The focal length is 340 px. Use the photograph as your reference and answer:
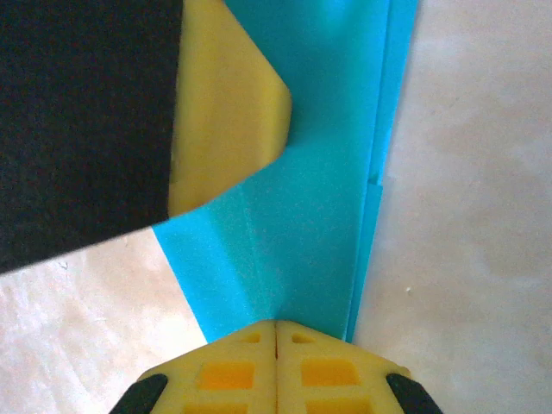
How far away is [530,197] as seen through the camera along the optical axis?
6.2 cm

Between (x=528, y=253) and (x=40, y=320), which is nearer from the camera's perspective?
(x=528, y=253)

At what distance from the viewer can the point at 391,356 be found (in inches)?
3.10

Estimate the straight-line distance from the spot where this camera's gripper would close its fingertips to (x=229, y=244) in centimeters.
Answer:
3.0

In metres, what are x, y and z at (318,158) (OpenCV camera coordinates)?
(0.010, -0.013, 0.082)

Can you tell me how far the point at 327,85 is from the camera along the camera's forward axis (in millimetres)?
78

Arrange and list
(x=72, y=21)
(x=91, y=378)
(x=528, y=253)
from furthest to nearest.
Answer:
(x=91, y=378) > (x=528, y=253) > (x=72, y=21)

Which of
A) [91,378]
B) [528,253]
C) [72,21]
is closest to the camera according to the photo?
[72,21]

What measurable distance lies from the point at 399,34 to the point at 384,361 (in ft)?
0.219

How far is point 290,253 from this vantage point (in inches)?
3.52

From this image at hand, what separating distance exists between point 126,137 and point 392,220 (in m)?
0.056

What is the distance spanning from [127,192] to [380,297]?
59mm

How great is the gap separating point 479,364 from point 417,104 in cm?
5.5

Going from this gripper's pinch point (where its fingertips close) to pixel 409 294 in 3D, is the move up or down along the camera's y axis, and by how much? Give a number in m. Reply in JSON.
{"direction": "up", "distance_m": 0.017}

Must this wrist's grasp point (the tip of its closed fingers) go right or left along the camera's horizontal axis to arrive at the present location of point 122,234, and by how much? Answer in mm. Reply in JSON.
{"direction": "left", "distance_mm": 24}

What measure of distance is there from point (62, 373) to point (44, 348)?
0.018 m

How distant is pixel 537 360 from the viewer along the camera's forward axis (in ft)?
0.211

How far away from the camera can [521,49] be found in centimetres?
6.0

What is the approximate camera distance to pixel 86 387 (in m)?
0.153

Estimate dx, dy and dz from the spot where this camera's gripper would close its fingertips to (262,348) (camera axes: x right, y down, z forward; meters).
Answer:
(-0.004, -0.005, -0.019)

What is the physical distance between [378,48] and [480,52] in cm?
1.9

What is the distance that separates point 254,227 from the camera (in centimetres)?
9.5

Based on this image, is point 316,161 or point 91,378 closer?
point 316,161

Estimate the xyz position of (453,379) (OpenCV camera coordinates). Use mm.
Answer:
(38, 37, 72)

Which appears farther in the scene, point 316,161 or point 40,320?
point 40,320

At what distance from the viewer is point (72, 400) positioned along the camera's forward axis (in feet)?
0.530

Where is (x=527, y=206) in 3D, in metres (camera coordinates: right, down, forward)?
(0.047, -0.001, 0.062)
